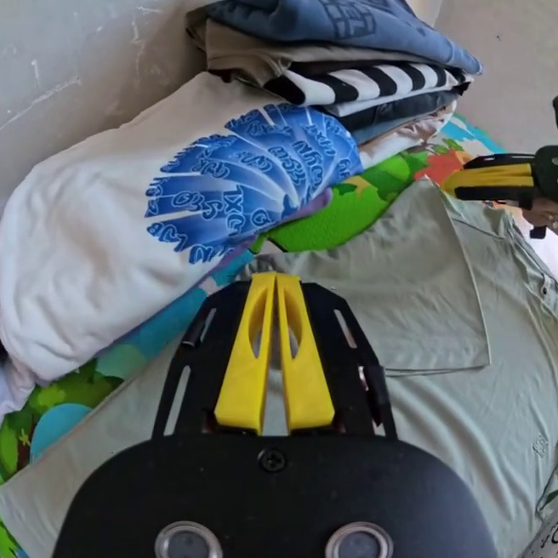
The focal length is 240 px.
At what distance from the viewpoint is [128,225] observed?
18.5cm

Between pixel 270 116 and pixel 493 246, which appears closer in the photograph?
pixel 270 116

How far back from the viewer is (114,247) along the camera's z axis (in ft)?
0.569

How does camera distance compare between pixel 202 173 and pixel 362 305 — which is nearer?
pixel 202 173

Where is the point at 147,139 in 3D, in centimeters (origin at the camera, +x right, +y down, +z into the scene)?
(-18.9, -19.6, 27.8)

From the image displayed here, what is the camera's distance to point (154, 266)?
0.178 meters

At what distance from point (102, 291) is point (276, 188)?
17.2 cm

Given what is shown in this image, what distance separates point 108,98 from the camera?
31.7 centimetres

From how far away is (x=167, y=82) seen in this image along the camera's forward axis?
377mm

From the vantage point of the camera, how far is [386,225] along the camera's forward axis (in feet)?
1.005

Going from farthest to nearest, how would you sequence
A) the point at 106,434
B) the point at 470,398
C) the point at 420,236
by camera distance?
the point at 420,236
the point at 470,398
the point at 106,434

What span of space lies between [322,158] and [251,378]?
0.218 m

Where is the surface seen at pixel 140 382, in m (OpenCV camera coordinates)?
(-0.141, 0.106, 0.209)

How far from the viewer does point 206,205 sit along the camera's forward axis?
189mm

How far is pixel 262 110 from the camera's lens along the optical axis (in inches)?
9.35

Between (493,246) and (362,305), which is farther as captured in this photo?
(493,246)

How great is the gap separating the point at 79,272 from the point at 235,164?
0.551 feet

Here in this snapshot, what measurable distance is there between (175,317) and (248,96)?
0.952 feet

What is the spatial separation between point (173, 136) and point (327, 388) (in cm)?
33.4

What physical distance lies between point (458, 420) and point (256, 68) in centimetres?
46.3

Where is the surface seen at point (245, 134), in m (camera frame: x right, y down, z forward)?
(-0.037, -0.157, 0.232)

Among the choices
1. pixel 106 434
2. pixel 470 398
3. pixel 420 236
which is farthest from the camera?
pixel 420 236

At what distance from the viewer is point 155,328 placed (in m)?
0.247
